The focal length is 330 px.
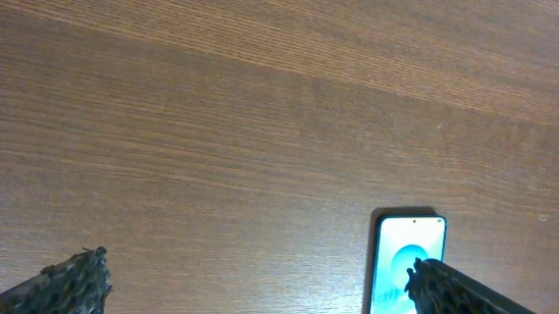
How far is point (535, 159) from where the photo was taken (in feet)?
1.227

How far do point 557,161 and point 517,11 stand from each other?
0.571 ft

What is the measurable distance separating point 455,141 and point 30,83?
0.371m

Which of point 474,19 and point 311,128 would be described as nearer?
point 311,128

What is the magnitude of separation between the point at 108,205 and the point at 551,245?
474mm

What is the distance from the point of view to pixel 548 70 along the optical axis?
0.368 m

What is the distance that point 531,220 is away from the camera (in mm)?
381

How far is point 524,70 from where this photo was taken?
358 millimetres

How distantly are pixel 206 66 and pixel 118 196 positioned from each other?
121 millimetres

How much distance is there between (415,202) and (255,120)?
17.9 centimetres

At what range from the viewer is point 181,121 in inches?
10.08

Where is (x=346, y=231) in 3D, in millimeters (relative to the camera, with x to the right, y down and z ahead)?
(61, 69, 309)

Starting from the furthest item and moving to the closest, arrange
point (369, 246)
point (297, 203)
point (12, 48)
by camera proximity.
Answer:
point (369, 246)
point (297, 203)
point (12, 48)

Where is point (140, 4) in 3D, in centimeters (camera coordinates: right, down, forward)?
(-10.3, -11.3, 24.0)

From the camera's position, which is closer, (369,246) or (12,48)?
(12,48)

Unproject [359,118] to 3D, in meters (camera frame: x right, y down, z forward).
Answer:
(0.072, -0.035, 0.303)

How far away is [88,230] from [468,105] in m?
0.364

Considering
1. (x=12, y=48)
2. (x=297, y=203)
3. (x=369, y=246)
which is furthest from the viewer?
(x=369, y=246)

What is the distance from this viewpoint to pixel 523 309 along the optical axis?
72 mm

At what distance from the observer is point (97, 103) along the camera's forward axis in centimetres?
23.7

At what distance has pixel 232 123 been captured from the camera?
0.268 meters

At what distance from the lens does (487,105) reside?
0.347 metres

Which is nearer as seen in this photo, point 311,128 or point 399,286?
point 311,128
